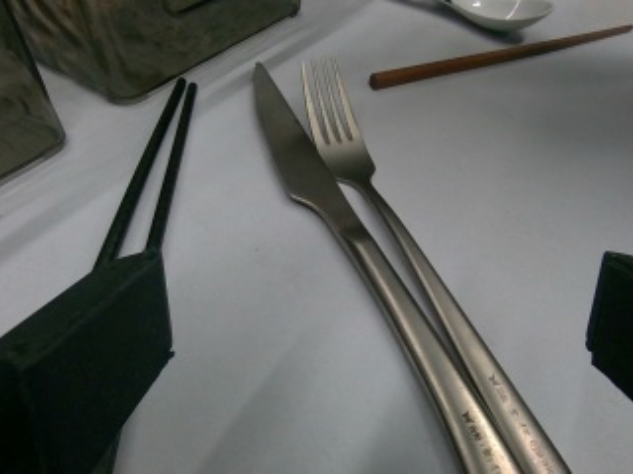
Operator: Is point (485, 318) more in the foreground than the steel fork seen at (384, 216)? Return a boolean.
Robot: true
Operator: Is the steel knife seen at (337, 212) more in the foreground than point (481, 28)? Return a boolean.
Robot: true
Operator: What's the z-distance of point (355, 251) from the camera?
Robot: 15.9 cm
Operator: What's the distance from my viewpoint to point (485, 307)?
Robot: 15.4 cm
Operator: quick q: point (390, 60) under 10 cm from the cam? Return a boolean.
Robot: false
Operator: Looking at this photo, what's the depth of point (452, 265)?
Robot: 16.5 cm
